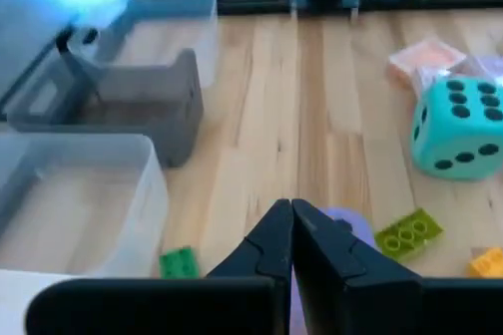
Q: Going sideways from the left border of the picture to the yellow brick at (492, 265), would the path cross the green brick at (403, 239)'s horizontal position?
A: Yes
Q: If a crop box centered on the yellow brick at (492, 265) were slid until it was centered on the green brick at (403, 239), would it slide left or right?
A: Left
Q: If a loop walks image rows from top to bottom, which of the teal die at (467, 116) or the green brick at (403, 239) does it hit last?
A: The green brick
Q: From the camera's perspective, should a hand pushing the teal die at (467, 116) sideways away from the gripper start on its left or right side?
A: Left
